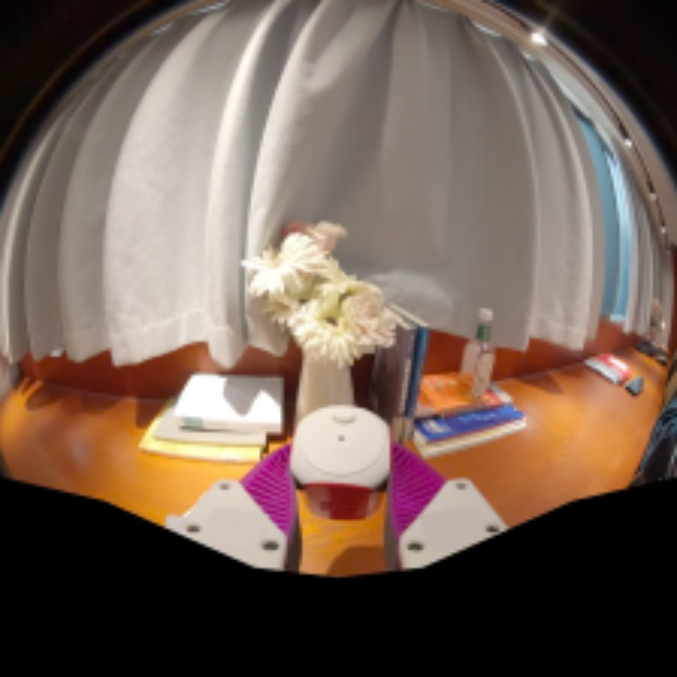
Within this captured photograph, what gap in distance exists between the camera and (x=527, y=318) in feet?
1.590

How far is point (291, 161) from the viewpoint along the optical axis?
33.3 centimetres

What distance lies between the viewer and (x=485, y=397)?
1.825 ft

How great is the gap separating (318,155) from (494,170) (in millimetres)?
404

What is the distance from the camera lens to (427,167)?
475 millimetres

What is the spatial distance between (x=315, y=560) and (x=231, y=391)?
1.229ft

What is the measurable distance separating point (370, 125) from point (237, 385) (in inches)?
24.83

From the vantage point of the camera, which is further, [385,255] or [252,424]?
[385,255]

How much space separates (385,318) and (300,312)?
0.119 metres

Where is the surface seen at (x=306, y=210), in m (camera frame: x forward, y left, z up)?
(0.453, 0.061, 0.239)

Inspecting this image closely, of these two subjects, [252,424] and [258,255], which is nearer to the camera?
[258,255]

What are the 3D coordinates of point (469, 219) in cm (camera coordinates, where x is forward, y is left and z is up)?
(51.9, -30.6, 27.7)

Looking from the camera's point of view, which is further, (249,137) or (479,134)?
(479,134)

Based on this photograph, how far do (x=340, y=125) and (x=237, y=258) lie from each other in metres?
0.359

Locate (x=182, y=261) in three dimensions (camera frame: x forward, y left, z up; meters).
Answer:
(0.456, 0.320, 0.156)

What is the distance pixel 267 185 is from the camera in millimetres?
333

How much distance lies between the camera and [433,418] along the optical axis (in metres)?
0.516

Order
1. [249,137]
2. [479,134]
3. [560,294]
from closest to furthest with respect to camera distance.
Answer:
1. [249,137]
2. [479,134]
3. [560,294]

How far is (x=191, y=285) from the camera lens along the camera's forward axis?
0.487 metres

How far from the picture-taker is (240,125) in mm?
293

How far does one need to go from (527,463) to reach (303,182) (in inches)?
26.79

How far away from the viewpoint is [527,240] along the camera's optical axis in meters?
0.441

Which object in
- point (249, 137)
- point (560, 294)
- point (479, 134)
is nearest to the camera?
point (249, 137)
